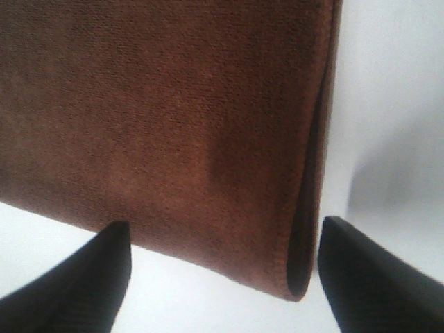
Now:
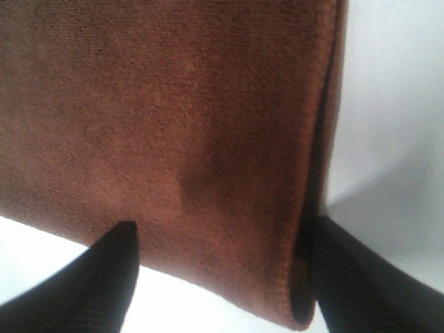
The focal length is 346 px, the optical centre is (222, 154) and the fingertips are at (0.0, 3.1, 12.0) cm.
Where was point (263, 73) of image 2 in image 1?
[270, 81]
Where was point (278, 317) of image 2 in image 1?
[275, 287]
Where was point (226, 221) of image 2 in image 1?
[231, 207]
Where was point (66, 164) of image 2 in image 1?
[87, 159]
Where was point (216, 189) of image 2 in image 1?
[224, 179]
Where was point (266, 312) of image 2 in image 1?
[264, 285]
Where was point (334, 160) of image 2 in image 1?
[327, 152]
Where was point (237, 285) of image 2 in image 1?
[239, 264]
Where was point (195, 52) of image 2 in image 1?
[213, 63]
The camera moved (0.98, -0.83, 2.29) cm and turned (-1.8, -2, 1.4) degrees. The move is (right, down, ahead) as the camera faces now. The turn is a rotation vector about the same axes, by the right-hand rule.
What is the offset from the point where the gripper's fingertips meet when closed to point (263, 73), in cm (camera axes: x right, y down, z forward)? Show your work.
Same point in image 1: (270, 81)
Lens distortion: small
Corrected for the turn = (270, 81) rotated by (1.8, 2, -1.4) degrees = (281, 68)
Parallax in x = 281 - 263 = 18 px
Pixels from centre = 281 - 222 = 59 px
Depth = (focal length · move right - pixels from centre · move ahead) / parallax = (346 · 0.98 - 59 · 2.29) / 18 = (339.08 - 135.11) / 18 = 203.97 / 18 = 11.3 cm
Right of the camera = (x - centre x) · depth / focal length = (263 - 222) · 11.3 / 346 = 1.3 cm
Down from the camera = (y - centre y) · depth / focal length = (73 - 154) · 11.3 / 346 = -2.6 cm
Offset = (right, down, depth) - fingertips = (1.3, -2.6, 11.3) - (0.0, 3.1, 12.0) = (1.3, -5.7, -0.7) cm
Between the fingers? no
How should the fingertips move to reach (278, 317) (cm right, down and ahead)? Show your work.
Same point in image 1: (275, 287)
Lens distortion: small
Corrected for the turn = (275, 287) rotated by (1.8, 2, -1.4) degrees = (290, 274)
Parallax in y = 274 - 317 = -43 px
Pixels from centre = 274 - 154 = 120 px
Depth = (focal length · move down - pixels from centre · move ahead) / parallax = (346 · (-0.83) - 120 · 2.29) / (-43) = (-287.18 - 274.8) / (-43) = -561.98 / (-43) = 13.1 cm
Right of the camera = (x - centre x) · depth / focal length = (278 - 222) · 13.1 / 346 = 2.1 cm
Down from the camera = (y - centre y) · depth / focal length = (317 - 154) · 13.1 / 346 = 6.2 cm
Offset = (right, down, depth) - fingertips = (2.1, 6.2, 13.1) - (0.0, 3.1, 12.0) = (2.1, 3.1, 1.1) cm
Between the fingers? no
